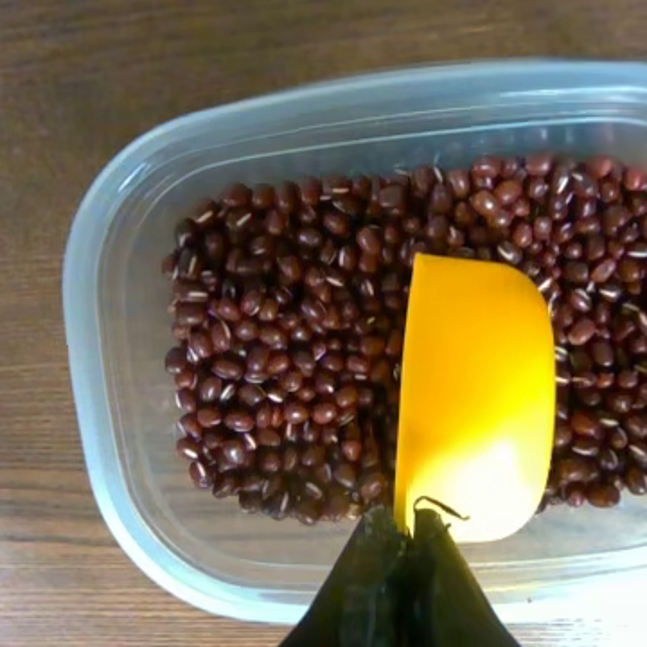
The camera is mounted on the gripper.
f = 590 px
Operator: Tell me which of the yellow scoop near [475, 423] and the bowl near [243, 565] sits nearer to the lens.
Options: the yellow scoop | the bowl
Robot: the yellow scoop
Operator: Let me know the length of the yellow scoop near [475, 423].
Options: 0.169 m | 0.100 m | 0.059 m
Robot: 0.059 m
